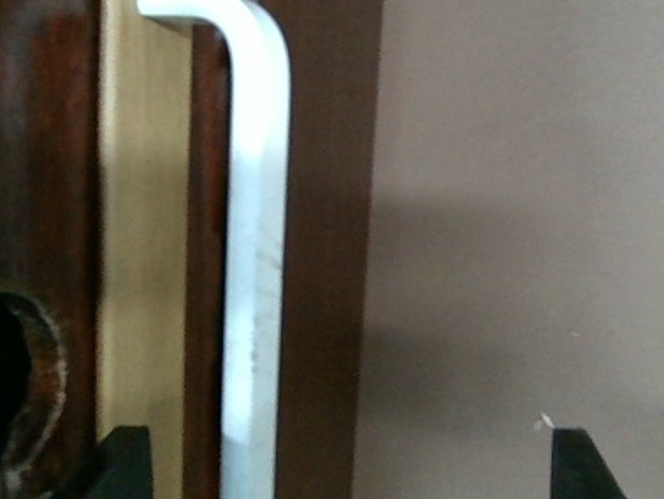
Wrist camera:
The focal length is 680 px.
Is the spot at pixel (425, 297) nearer to the camera than the spot at pixel (122, 162), or the other way round?
A) the spot at pixel (122, 162) B) the spot at pixel (425, 297)
A)

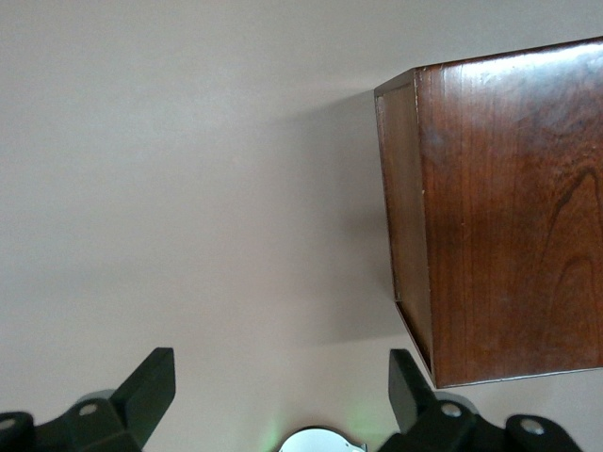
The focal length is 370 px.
Is the spot at pixel (105, 379) nearer to the camera than the spot at pixel (546, 367), or the other way round?
A) the spot at pixel (546, 367) B) the spot at pixel (105, 379)
A)

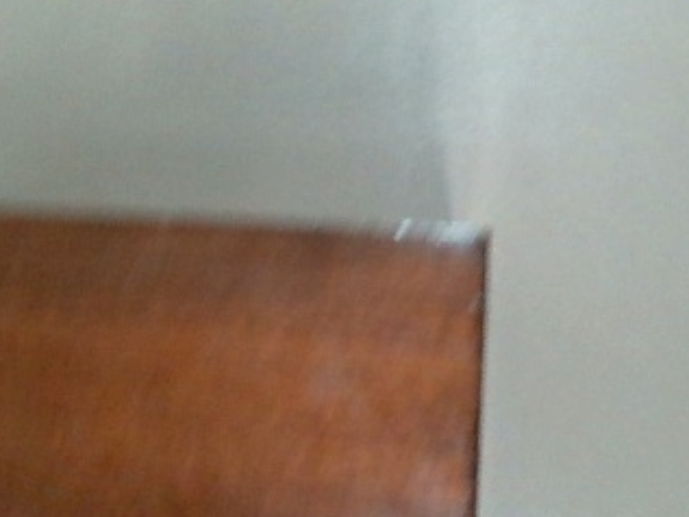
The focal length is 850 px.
Is the spot at pixel (629, 259) nearer to the camera than the spot at pixel (44, 222), or the other way round?
A) the spot at pixel (44, 222) B) the spot at pixel (629, 259)
A)

